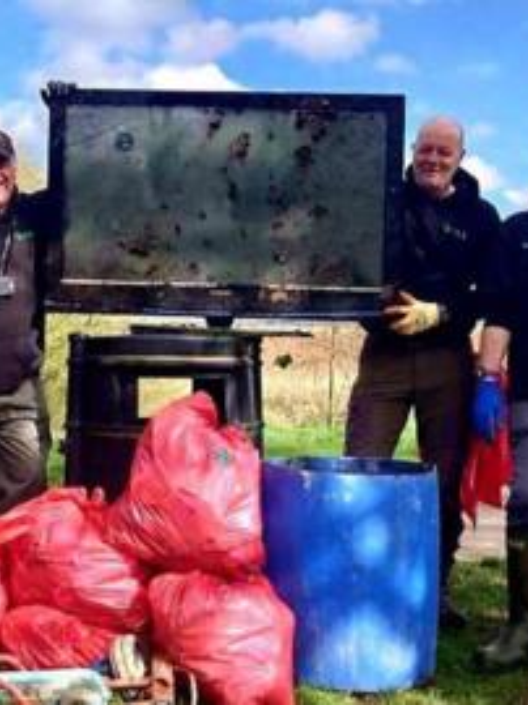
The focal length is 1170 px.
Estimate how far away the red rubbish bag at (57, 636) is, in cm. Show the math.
Opposite edges: (2, 618), (106, 658)
Real size: about 34.4 cm
Apparent size = sqrt((106 - 2)^2 + (658 - 618)^2) = 111 px
Depth = focal length * real size / apparent size = 1170 * 34.4 / 111 = 362.6 cm
